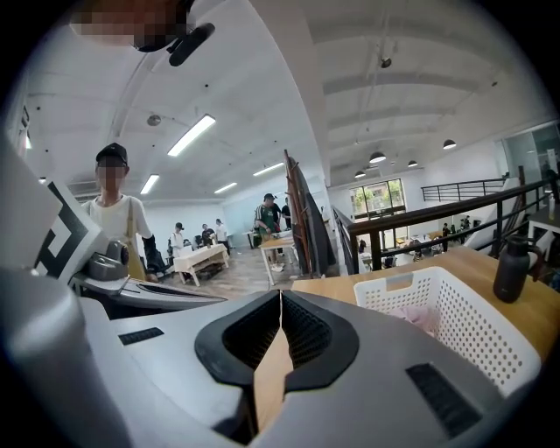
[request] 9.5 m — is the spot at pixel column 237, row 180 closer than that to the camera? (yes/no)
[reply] yes
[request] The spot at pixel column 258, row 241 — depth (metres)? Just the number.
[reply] 2.62
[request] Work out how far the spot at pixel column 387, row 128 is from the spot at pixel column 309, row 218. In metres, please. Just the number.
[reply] 5.47
